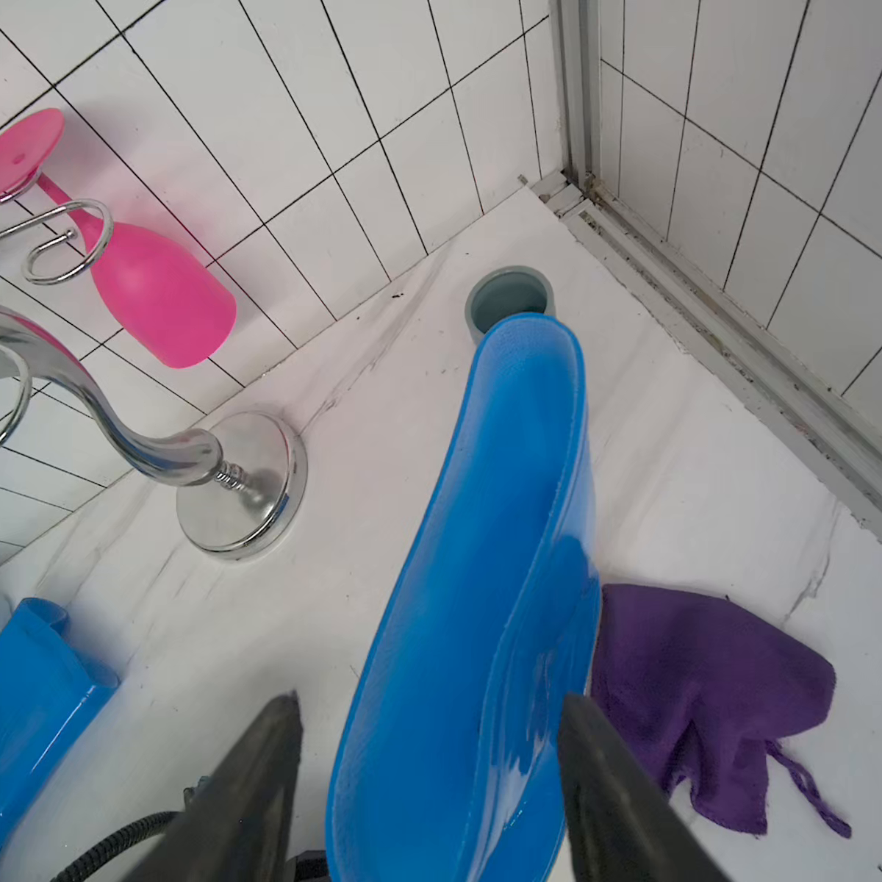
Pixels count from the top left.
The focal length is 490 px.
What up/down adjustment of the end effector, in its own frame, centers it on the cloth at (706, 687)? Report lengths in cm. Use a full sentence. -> The up/down offset of the cloth at (706, 687) from the tool axis, in the gripper frame, is 17.7cm down.
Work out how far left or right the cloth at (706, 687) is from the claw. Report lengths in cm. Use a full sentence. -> Centering the tool tip on the cloth at (706, 687) calls for a sideways translation of 16.3cm to the right.
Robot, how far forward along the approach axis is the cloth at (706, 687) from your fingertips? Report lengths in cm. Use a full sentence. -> Depth-wise, along the approach, the cloth at (706, 687) lies in front of the fingers by 14.9cm.
